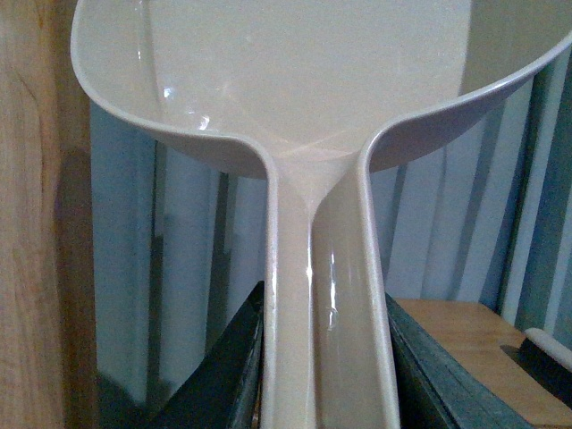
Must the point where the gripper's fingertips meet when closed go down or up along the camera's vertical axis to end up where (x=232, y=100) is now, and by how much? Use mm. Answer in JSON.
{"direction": "up", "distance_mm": 86}

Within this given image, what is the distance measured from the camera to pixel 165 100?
196mm

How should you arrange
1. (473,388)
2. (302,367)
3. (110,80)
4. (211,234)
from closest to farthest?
(473,388) < (302,367) < (110,80) < (211,234)

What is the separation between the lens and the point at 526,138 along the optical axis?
75.6cm

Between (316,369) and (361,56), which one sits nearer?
(316,369)

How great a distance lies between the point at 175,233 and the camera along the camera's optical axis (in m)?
0.696

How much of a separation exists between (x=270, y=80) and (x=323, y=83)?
0.094 feet

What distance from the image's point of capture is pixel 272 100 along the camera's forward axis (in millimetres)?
189

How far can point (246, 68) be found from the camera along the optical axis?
0.196 metres

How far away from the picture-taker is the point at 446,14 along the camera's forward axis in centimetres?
18.0

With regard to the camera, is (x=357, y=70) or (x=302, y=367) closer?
(x=302, y=367)

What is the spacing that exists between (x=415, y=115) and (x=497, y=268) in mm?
878

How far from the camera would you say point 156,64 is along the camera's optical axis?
20.0 centimetres

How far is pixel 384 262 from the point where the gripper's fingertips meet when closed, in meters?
0.732

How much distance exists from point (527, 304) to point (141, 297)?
86.7 cm

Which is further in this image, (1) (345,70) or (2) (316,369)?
(1) (345,70)

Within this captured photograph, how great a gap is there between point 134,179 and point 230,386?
2.212 feet

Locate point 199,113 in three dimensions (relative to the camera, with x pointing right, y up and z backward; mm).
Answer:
(-47, 57, -193)

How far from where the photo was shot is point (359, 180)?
0.089m

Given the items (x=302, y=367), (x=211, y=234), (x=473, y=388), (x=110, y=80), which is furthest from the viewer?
(x=211, y=234)

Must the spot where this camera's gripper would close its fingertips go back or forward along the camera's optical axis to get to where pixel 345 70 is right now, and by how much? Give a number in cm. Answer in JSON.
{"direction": "forward", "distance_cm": 8.3}

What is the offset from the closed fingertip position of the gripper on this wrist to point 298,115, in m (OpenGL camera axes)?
(-0.003, 0.075, -0.082)

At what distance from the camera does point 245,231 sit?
2.383 ft

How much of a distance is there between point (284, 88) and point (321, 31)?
38 mm

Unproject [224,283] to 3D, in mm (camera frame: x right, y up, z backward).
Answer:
(-128, -135, -754)

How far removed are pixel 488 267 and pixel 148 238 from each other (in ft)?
2.473

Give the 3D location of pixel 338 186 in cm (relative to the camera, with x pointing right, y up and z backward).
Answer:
(1.5, 0.9, -10.2)
